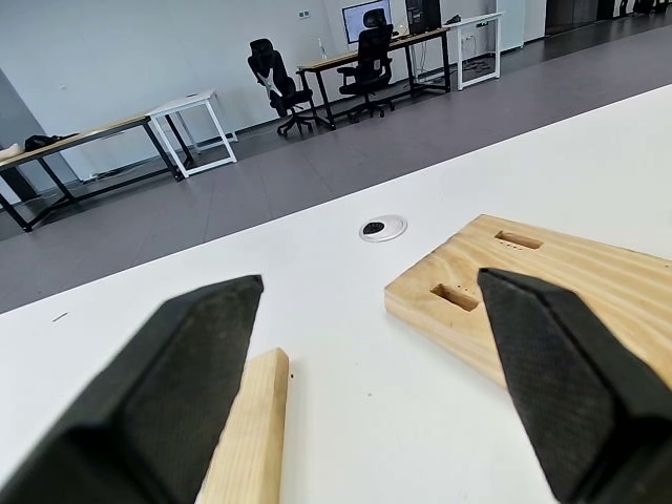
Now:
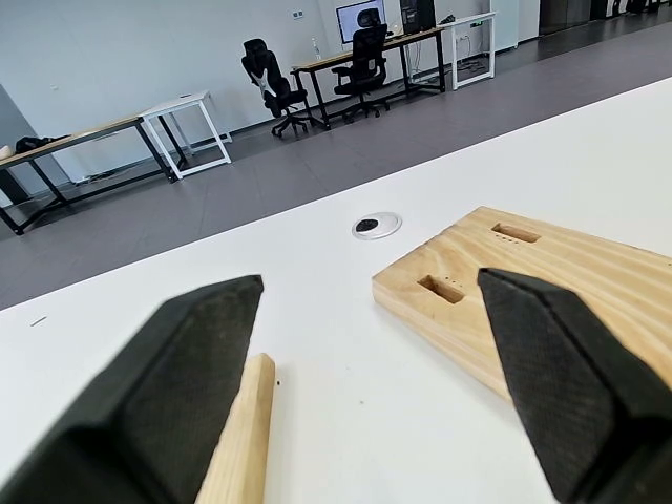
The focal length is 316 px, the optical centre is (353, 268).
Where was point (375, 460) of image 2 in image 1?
[383, 447]
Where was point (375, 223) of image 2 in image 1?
[381, 226]
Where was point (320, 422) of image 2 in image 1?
[332, 412]
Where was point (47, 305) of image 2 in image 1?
[67, 301]
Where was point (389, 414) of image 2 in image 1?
[395, 405]
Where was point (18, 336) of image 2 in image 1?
[40, 331]
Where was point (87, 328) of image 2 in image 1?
[107, 323]
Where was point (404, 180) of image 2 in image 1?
[410, 183]
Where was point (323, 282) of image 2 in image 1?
[333, 283]
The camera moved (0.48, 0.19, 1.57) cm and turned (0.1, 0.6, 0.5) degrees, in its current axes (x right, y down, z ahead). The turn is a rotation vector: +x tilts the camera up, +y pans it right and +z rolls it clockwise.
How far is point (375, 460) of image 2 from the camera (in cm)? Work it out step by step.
Match in image 1: (383, 447)
Lens distortion: small
Without the rotation = (383, 447) rotated by (-0.1, -0.6, -0.5) degrees = (381, 447)
Disparity in y = 447 − 460 = -13 px
Pixels from centre = 447 − 268 = 179 px
Depth = (focal length × move down − pixels from centre × move ahead) / disparity = (316 × 0.19 − 179 × 1.57) / (-13) = (60.04 − 281.03) / (-13) = -220.99 / (-13) = 17.0 cm
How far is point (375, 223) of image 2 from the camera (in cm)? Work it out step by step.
Match in image 1: (381, 226)
Lens distortion: small
Without the rotation = (381, 226) rotated by (-0.1, -0.6, -0.5) degrees = (377, 226)
Disparity in y = 226 − 223 = 3 px, too small to triangulate
Depth ≈ 38.0 cm
